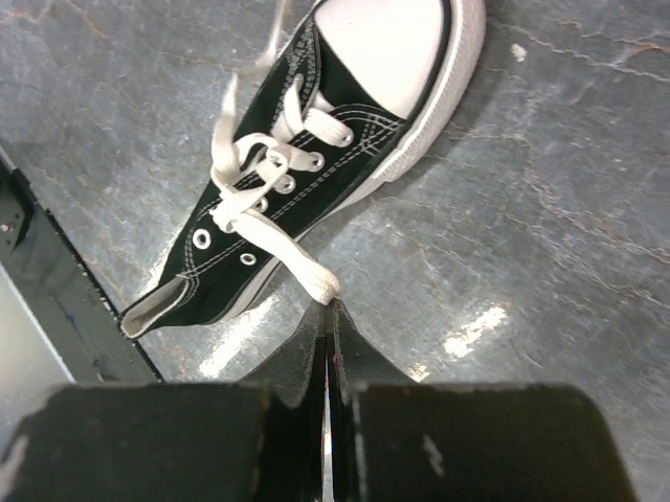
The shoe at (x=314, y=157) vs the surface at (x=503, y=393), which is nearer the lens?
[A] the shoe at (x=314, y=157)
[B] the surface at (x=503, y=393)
B
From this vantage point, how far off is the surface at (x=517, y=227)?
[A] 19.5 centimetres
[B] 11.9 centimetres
A
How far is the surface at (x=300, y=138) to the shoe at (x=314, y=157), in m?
0.010 metres.
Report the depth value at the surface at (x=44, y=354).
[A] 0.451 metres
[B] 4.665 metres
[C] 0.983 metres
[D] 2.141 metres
A
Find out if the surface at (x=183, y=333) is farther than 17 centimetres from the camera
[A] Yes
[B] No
A
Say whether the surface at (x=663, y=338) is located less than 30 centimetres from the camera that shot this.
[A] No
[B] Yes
B
